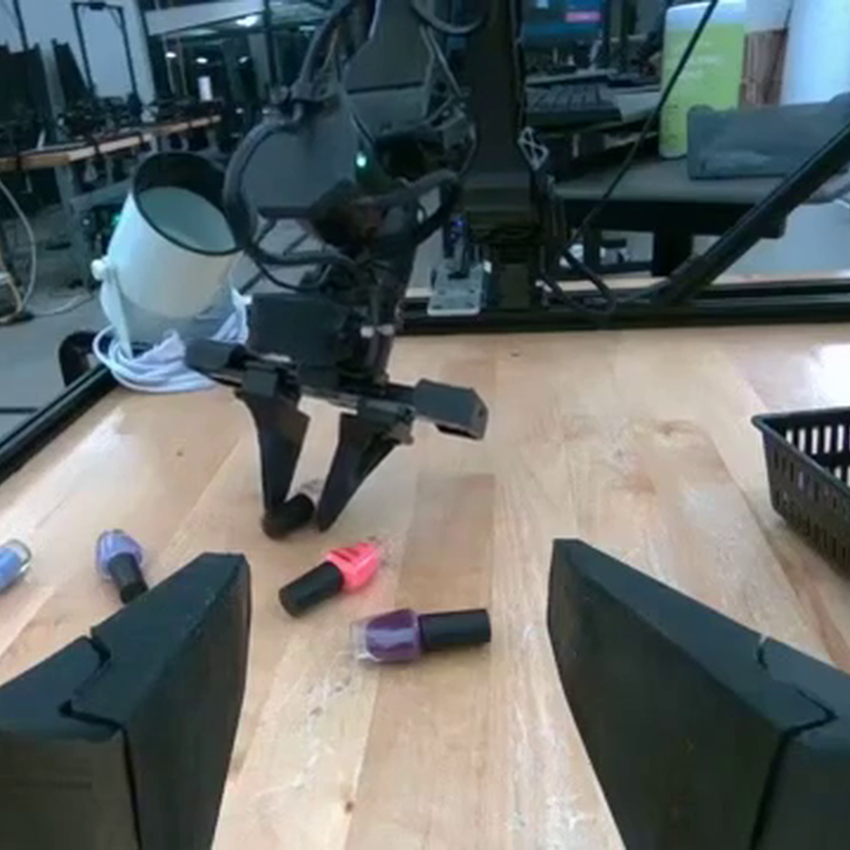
Looking at this frame, should the TCP go left to align with the purple bottle located at (404, 633)? Answer: no
What distance along the pointing axis separates the jaws from the purple bottle located at (404, 633)? Answer: 195 mm
